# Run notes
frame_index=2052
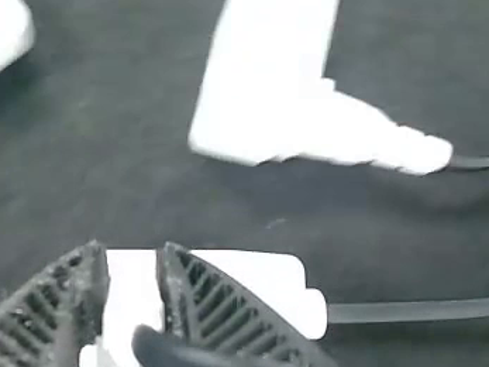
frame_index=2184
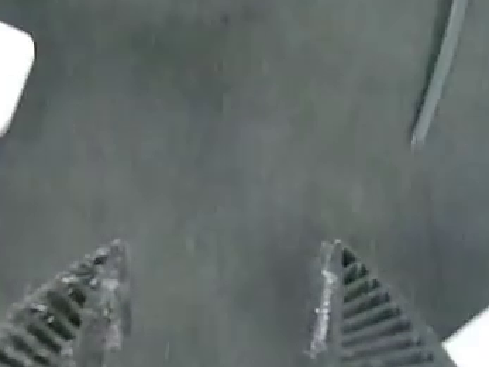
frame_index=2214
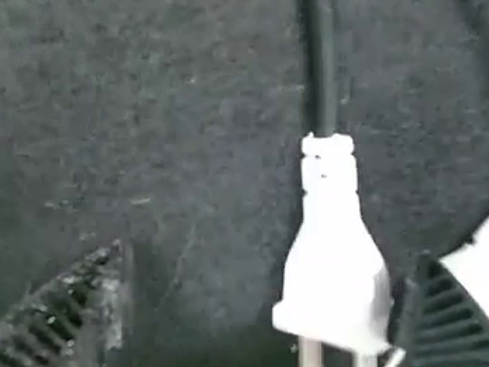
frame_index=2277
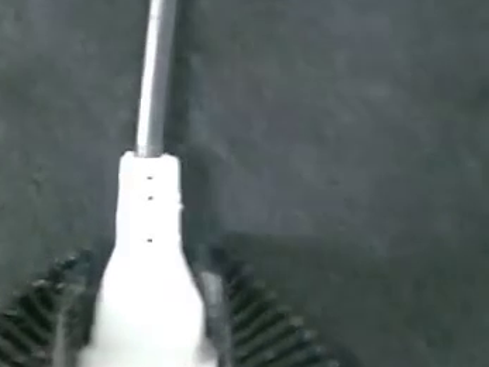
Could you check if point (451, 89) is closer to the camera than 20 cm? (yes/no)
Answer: yes
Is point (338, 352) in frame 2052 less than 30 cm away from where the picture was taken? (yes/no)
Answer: yes
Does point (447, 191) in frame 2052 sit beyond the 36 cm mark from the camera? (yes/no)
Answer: no
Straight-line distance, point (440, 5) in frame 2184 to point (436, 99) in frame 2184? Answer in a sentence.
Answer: The 3D distance between point (440, 5) in frame 2184 and point (436, 99) in frame 2184 comes to 3.1 cm.
